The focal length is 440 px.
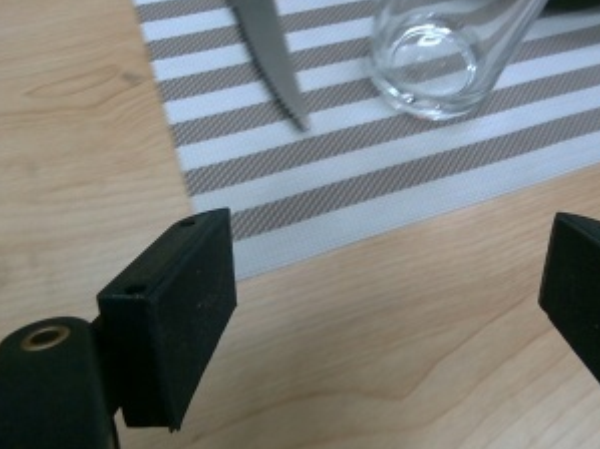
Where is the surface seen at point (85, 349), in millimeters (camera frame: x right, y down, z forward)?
(-31, 18, 66)

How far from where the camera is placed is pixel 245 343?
0.493 ft

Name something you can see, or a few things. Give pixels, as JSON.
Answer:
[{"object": "glass", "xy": [446, 49]}]

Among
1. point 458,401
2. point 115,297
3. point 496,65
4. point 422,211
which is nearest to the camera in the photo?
point 115,297

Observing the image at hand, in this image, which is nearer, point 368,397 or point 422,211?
point 368,397

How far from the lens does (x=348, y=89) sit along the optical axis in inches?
7.39

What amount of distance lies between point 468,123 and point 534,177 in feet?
0.119

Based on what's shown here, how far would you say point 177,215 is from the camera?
16.7 cm

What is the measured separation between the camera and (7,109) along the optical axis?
0.605 ft

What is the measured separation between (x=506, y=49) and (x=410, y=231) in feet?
0.354

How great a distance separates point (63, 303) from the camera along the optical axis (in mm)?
156

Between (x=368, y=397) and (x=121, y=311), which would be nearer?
(x=121, y=311)

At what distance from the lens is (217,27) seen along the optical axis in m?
0.200

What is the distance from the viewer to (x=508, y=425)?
139 millimetres

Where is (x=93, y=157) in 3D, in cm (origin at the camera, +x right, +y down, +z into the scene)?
(-7.9, -2.6, 17.6)

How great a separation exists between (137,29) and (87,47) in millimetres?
22

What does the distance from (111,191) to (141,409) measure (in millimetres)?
114

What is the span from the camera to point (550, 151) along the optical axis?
177 millimetres
